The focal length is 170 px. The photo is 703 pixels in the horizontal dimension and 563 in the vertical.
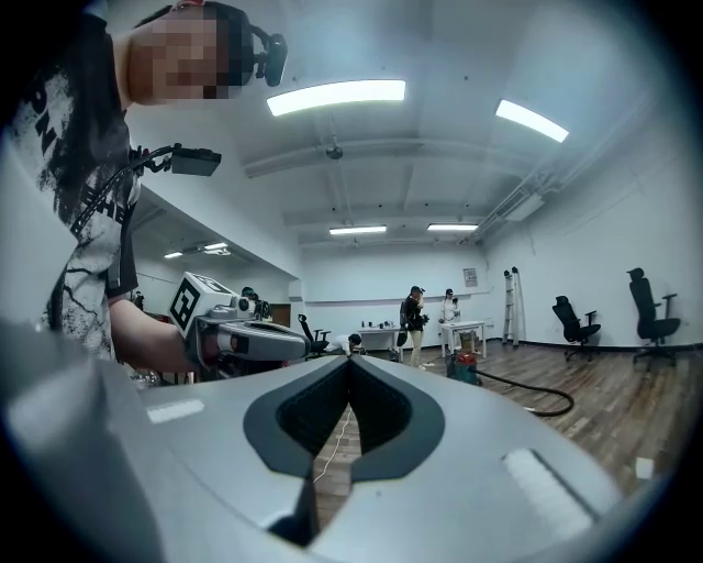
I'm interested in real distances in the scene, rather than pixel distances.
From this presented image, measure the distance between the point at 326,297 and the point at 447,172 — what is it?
3.963m

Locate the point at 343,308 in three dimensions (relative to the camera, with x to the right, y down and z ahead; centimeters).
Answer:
(-21.1, 78.7, 445.7)

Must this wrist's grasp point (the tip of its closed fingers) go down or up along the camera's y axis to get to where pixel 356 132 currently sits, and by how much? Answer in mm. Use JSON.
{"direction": "up", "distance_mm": 2106}

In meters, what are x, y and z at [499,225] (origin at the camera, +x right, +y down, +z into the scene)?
(3.891, -1.395, 3.479)

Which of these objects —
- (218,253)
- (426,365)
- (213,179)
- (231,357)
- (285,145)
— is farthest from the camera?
(218,253)

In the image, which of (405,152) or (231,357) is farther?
(405,152)

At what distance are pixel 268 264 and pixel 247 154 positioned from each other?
2.068 metres

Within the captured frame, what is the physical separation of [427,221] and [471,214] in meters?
1.155

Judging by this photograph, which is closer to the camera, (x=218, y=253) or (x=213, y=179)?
(x=213, y=179)

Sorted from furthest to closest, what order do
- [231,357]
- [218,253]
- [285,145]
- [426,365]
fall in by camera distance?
[218,253] → [426,365] → [285,145] → [231,357]

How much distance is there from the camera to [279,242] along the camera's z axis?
3.528m

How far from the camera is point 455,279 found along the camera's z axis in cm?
426.0

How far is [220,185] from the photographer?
1.812m

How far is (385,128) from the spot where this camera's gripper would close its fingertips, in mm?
2797

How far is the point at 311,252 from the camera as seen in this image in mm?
4784

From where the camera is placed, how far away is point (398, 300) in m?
4.334

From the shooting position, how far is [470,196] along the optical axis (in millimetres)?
2986

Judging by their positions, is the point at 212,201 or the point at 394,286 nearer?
the point at 212,201

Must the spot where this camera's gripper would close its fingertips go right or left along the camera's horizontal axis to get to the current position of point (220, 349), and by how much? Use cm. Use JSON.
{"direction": "left", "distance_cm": 16.5}

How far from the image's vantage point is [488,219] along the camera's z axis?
3242 millimetres

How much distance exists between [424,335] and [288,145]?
4.980 metres

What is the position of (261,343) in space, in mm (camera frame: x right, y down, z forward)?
(-106, 76, 179)

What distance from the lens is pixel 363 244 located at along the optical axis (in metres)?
4.638

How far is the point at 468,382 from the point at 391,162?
11.367 feet

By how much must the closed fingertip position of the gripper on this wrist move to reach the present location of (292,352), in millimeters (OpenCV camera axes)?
(-61, 33, 76)

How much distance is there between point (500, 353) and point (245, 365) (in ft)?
14.012

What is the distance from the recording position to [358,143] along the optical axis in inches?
78.14
